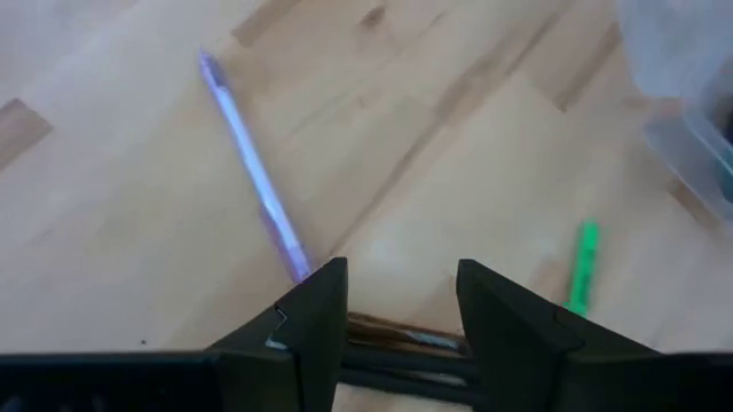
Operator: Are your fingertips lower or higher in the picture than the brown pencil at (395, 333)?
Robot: Higher
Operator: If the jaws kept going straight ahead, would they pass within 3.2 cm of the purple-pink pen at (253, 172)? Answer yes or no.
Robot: No
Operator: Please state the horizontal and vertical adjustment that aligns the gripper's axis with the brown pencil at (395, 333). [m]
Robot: 0.003 right; 0.073 down
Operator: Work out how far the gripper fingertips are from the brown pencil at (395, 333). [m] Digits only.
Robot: 0.099
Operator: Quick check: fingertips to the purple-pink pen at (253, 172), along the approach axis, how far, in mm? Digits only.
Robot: 93
